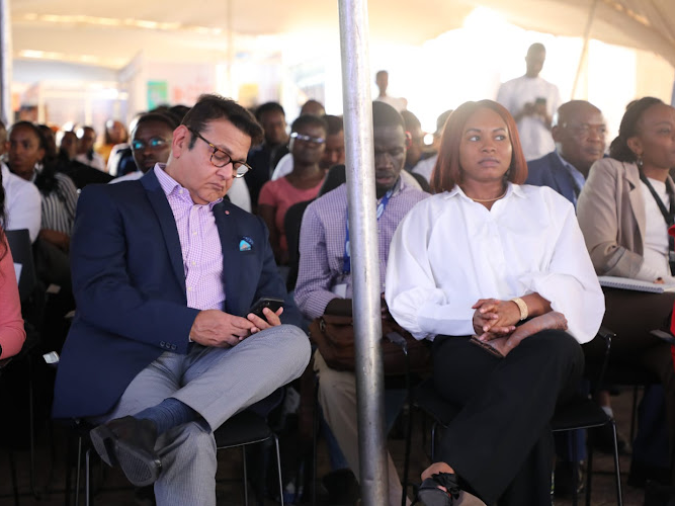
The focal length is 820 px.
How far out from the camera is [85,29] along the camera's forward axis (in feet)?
39.6

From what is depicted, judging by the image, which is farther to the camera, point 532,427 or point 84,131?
point 84,131

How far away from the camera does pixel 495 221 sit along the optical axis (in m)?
2.94

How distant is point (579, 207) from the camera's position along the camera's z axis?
3.65m

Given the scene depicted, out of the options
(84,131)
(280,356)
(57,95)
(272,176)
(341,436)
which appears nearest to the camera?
(280,356)

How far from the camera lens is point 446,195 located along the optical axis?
9.86 ft

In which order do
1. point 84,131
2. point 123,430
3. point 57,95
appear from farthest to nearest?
point 57,95 > point 84,131 > point 123,430

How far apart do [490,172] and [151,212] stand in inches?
47.8

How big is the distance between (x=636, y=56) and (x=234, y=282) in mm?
4271

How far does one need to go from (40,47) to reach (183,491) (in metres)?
13.4

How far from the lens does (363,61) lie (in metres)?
2.30

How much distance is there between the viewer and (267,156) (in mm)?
6300

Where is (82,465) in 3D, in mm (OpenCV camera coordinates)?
(-916, 762, 2928)

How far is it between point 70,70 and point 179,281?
21.2m

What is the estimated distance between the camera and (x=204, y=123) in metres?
2.72

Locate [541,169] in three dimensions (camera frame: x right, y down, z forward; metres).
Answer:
(1.04, -0.43, 4.16)

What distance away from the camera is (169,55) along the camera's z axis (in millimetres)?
13846

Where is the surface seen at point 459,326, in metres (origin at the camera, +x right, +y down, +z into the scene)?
(0.41, 0.25, 2.74)

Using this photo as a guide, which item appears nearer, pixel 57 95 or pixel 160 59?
pixel 160 59

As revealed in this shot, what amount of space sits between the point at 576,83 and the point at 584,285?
3524mm

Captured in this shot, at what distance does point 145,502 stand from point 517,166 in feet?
6.20

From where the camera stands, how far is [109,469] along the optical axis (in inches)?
142

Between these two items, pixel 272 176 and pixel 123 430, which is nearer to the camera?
pixel 123 430
